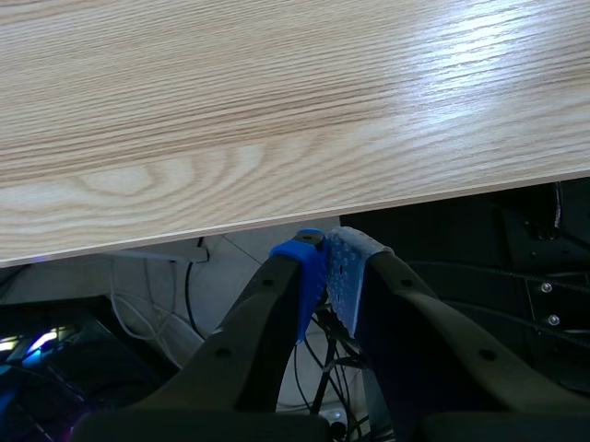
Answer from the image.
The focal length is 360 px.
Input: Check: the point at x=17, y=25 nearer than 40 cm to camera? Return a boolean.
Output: True
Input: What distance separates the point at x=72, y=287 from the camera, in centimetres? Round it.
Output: ~93 cm
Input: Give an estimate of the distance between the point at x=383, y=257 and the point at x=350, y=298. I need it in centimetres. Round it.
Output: ~2 cm
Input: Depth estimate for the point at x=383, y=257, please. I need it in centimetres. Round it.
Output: ~10 cm
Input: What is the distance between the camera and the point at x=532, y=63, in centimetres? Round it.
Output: ~15 cm
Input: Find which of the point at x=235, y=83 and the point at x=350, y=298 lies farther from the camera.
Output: The point at x=235, y=83
